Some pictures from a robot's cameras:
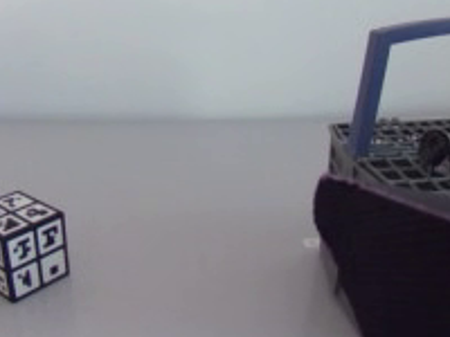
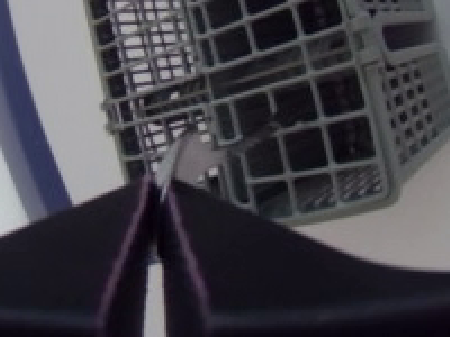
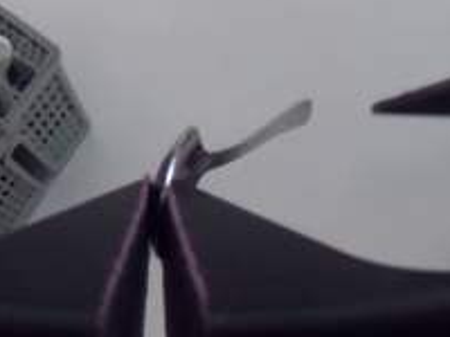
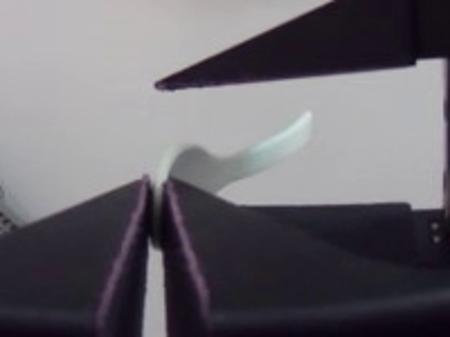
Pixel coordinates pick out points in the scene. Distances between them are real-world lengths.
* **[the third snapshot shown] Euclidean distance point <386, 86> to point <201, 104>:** 15.1 cm.
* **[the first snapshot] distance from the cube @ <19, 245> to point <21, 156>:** 32.0 cm.
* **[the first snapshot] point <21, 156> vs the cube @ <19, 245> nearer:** The cube @ <19, 245>.
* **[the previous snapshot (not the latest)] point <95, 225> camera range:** 7.3 cm.
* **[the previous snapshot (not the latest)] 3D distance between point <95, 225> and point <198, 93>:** 32.2 cm.
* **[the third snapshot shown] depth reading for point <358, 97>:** 39.5 cm.
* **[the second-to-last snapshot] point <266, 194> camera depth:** 37.2 cm.
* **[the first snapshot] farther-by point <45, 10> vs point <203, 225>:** 23.0 cm.
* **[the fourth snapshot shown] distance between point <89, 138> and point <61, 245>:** 31.4 cm.
